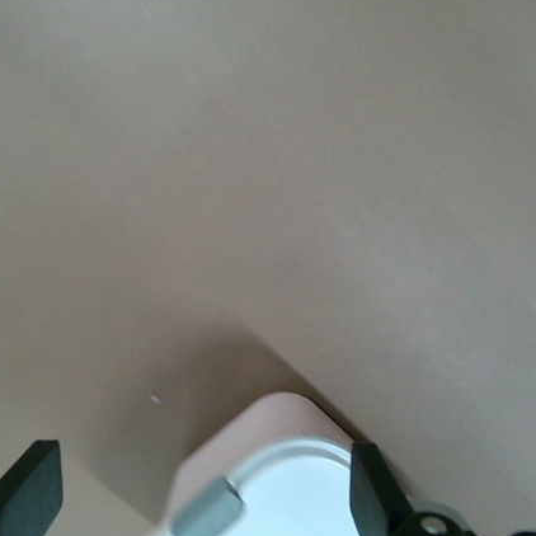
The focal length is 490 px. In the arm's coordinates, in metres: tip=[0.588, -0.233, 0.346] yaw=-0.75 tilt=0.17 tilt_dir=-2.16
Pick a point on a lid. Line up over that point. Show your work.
Lid: pixel (273, 521)
Spot straight below the gripper: (216, 257)
Gap right in the image ≈ 0.044 m
Gap up in the image ≈ -0.189 m
Image right, in the arm's axes = (cos(yaw), sin(yaw)) = (cos(-0.75), sin(-0.75)) = (0.732, -0.682)
Image up, in the arm's axes = (-sin(yaw), cos(yaw)) = (0.682, 0.732)
Move = gap right * image right + gap up * image up = 0.044 * (0.732, -0.682) + (-0.189) * (0.682, 0.732) = (-0.097, -0.168) m
Goal = tip + move = (0.588, -0.233) + (-0.097, -0.168) = (0.491, -0.401) m
Distance to move = sqrt((-0.097)^2 + (-0.168)^2) = 0.194 m
Lined up already (within 0.02 m)? 0.194 >= 0.02, so no
